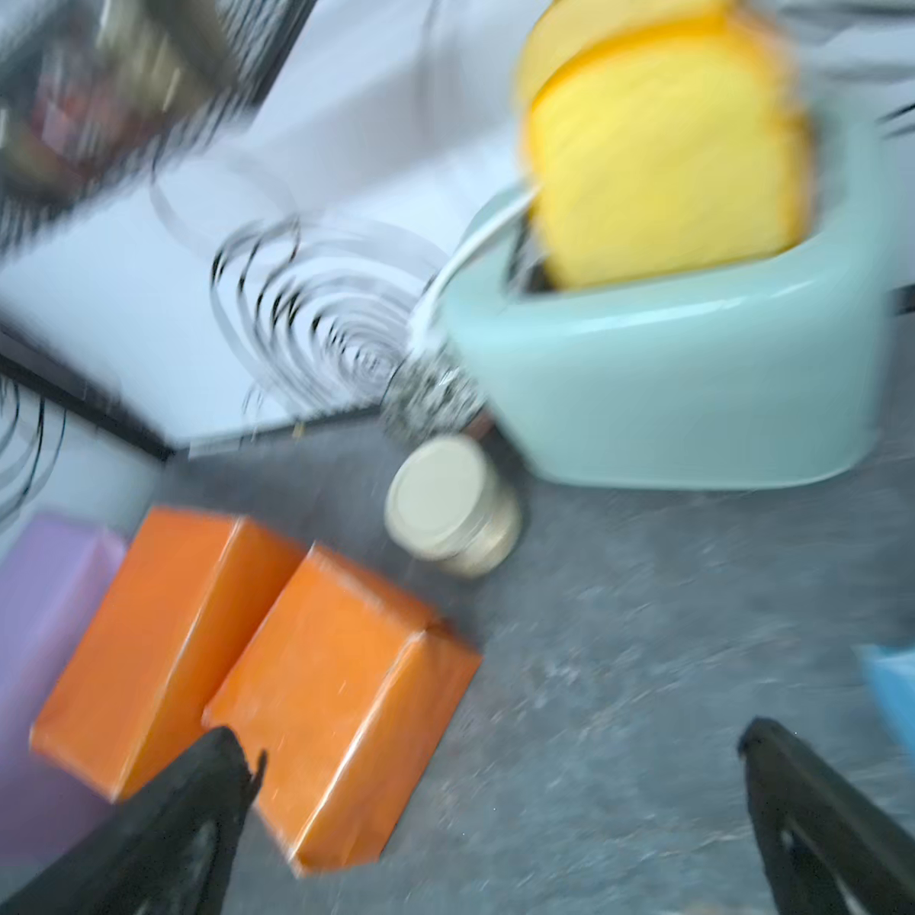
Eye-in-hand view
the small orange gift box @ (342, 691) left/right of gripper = left
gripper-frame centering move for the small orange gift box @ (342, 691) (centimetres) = 9 left / 17 down
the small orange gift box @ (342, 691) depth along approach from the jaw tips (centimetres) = 16
